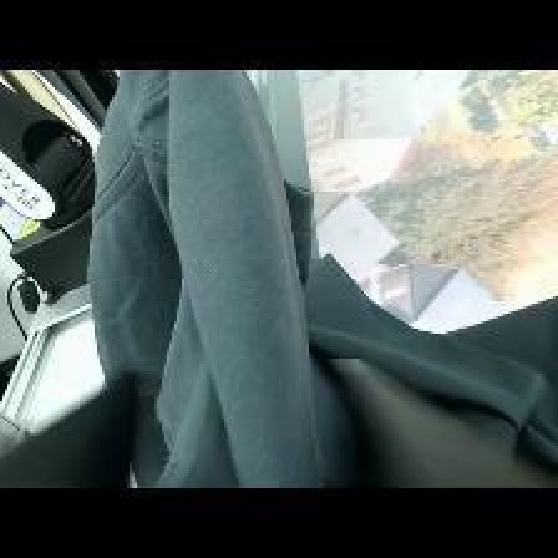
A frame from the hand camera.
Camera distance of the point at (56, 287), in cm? Its depth is about 67.9 centimeters.
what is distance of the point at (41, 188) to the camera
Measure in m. The depth is 0.551 meters.
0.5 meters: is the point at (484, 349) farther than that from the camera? no
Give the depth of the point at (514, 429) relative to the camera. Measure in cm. Close to 30.7 centimeters.
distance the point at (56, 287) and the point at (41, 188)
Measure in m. It comes to 0.160 meters.
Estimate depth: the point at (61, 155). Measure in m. I'd estimate 0.562 meters.
